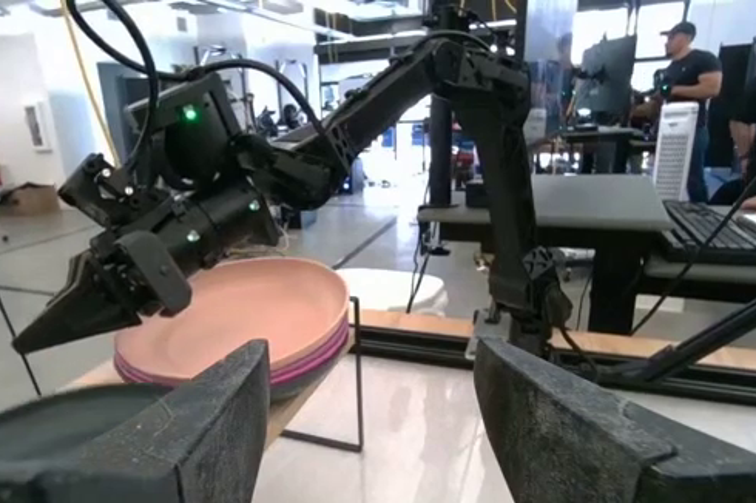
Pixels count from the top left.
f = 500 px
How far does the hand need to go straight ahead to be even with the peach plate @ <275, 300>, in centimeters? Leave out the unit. 32.1
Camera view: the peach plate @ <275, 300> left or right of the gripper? left
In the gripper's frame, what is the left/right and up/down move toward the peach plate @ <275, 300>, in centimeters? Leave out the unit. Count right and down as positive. [-6.0, 11.3]
